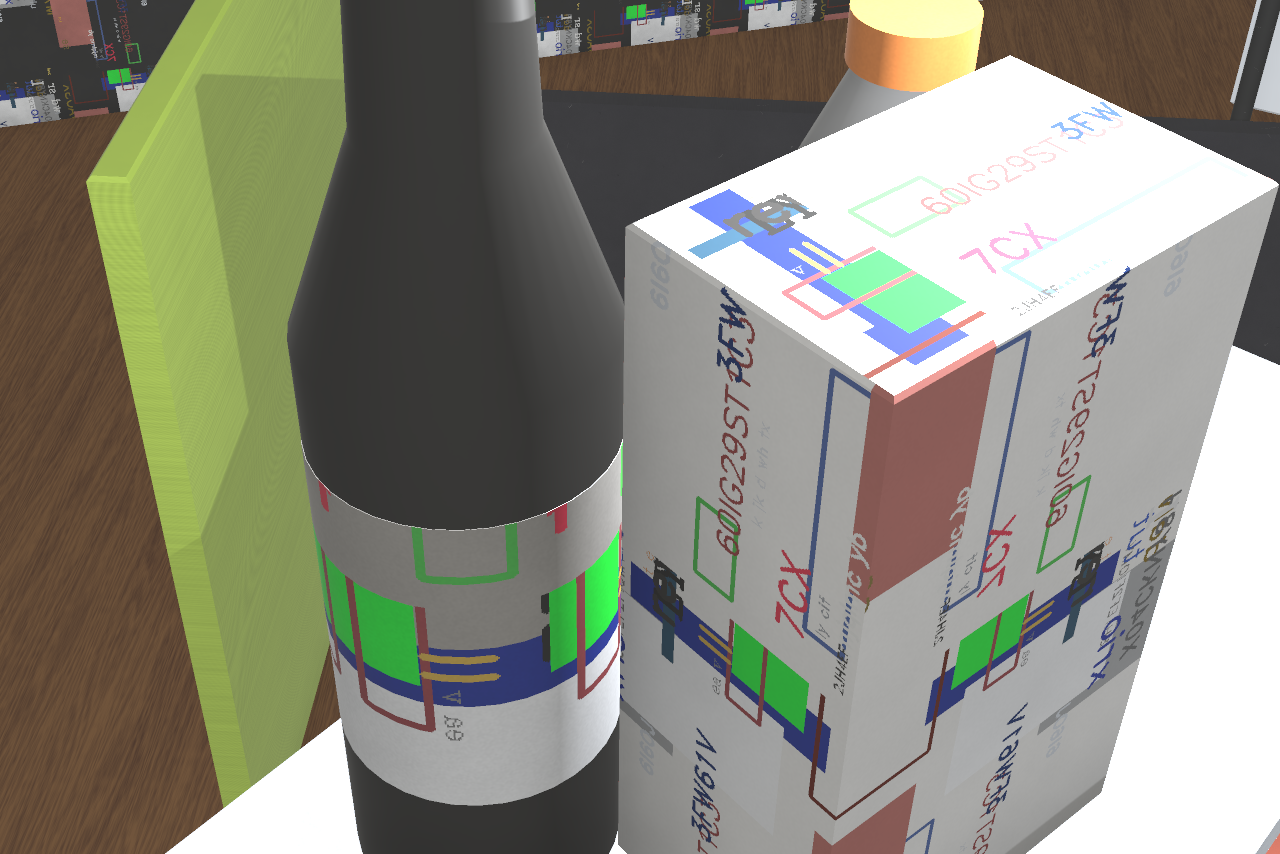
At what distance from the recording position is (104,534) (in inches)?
100.66

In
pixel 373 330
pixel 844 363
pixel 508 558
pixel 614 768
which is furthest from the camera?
pixel 614 768

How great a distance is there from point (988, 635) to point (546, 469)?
3.38 inches

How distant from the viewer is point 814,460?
0.266 meters

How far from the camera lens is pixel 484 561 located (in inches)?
11.85

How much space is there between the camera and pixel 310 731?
2.270 meters

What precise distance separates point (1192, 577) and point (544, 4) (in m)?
3.377

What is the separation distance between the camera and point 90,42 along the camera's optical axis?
11.250 ft

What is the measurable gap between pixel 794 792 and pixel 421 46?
14.9cm

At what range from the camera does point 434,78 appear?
25.7 centimetres

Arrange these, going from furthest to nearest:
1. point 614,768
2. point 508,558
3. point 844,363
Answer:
point 614,768 > point 508,558 > point 844,363

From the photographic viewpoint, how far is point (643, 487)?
1.017 ft

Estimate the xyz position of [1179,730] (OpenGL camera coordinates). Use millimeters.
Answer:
(130, -73, -413)

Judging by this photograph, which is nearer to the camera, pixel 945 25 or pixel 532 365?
pixel 532 365

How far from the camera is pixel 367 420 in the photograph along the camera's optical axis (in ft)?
0.931

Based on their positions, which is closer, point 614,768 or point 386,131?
point 386,131

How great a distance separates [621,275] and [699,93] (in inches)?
88.12

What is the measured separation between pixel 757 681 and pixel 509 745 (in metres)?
0.056

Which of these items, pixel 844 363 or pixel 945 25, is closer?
pixel 844 363

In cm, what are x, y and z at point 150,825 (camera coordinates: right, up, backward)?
(-61.4, -50.0, -214.8)

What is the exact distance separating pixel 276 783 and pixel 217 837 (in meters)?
0.019

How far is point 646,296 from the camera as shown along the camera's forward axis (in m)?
0.284

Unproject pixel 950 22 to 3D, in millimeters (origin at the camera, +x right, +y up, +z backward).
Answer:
(69, 90, -380)
